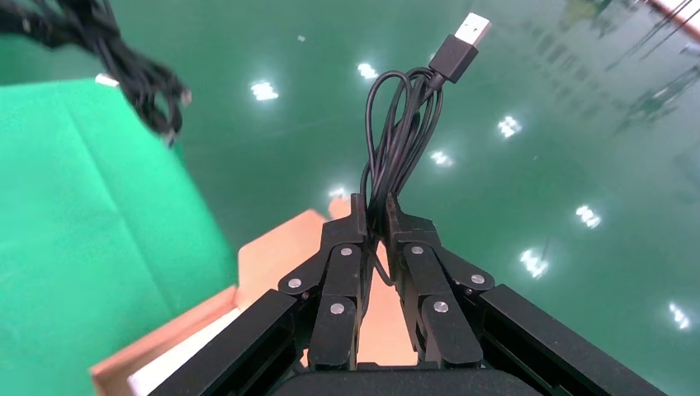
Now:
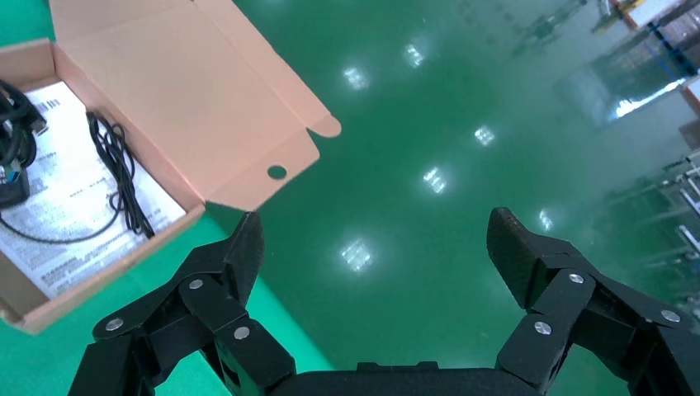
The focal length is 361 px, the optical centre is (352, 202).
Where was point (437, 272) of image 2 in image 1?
out of view
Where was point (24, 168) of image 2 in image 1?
out of view
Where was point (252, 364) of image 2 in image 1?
on the gripper
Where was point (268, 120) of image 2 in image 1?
[396, 341]
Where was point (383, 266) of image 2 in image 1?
out of view
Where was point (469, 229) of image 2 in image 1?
out of view
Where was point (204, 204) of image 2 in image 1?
out of view
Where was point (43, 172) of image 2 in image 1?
out of view
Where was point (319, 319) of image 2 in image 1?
out of view
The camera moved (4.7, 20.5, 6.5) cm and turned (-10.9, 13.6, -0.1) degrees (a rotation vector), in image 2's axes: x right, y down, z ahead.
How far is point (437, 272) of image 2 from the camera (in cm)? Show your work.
Same point in image 1: out of view, so can't triangulate
Depth by eye ≈ 61.4 cm
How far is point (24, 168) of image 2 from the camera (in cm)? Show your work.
Same point in image 1: out of view, so can't triangulate
Depth by eye ≈ 34.8 cm
